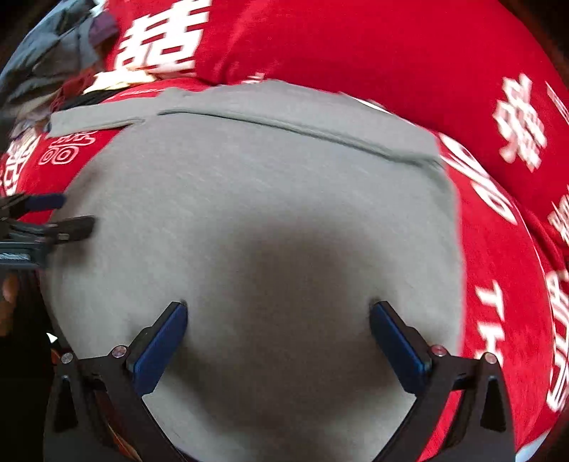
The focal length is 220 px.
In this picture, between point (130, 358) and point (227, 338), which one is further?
point (227, 338)

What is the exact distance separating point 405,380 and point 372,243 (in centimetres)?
8.7

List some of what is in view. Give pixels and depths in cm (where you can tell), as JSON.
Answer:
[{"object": "red cloth", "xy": [505, 284]}, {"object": "grey garment", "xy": [256, 213], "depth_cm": 14.4}]

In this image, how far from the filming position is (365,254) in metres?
0.129

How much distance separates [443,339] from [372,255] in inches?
2.98

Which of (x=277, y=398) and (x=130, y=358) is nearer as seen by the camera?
(x=130, y=358)

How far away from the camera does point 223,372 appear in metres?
0.100

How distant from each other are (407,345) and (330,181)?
0.121m

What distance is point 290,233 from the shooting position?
0.137m

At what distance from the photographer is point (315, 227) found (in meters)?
0.139

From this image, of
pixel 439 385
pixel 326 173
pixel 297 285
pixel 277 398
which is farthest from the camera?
pixel 326 173

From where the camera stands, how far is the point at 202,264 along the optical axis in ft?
0.421

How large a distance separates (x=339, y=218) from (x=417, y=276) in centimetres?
6.6

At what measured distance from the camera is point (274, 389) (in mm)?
96

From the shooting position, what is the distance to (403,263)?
0.125m

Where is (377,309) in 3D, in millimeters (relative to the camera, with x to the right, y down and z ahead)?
(53, 36, 107)

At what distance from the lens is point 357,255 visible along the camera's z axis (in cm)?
13.0

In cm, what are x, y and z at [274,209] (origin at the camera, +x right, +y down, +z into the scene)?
(-0.3, -2.2, 14.5)
